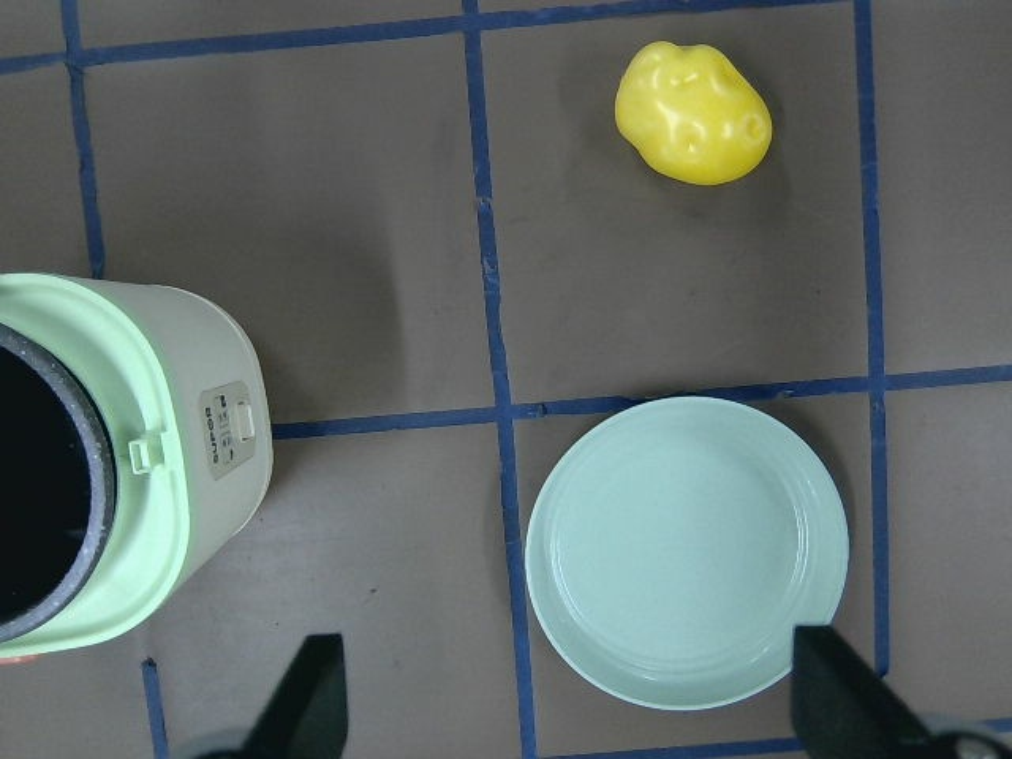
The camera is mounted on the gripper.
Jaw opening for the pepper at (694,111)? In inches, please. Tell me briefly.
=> The pepper at (694,111) measures 3.7 inches across.
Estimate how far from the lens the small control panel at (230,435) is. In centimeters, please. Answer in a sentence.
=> The z-distance from the camera to the small control panel at (230,435) is 37.1 centimeters.
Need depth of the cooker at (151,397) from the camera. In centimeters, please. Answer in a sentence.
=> The distance from the camera to the cooker at (151,397) is 30.9 centimeters.
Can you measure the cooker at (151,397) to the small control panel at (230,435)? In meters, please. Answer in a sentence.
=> The segment joining the cooker at (151,397) and the small control panel at (230,435) has a length of 0.066 meters.
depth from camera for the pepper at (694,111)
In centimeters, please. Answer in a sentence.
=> Relative to the camera, the pepper at (694,111) sits at a depth of 40.6 centimeters.
